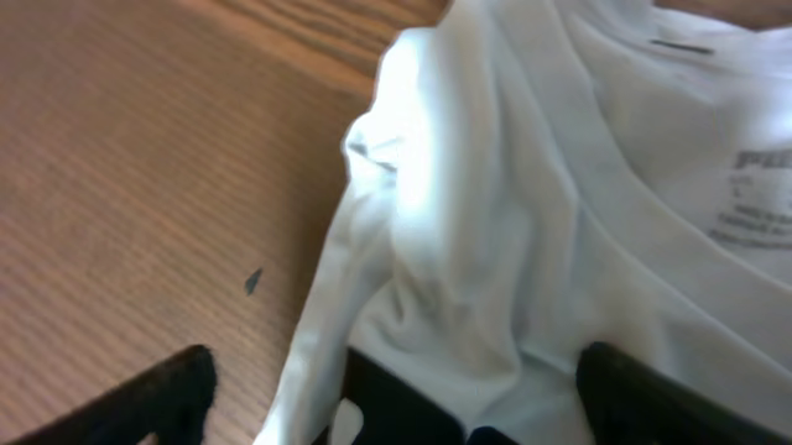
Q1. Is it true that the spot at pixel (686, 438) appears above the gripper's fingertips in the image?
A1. no

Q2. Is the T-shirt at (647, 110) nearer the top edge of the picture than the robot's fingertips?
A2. yes

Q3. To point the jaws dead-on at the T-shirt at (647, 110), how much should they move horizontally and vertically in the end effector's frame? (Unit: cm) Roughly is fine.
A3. right by 7cm, up by 5cm

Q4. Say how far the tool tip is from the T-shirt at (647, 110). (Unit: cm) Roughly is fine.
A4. 10cm

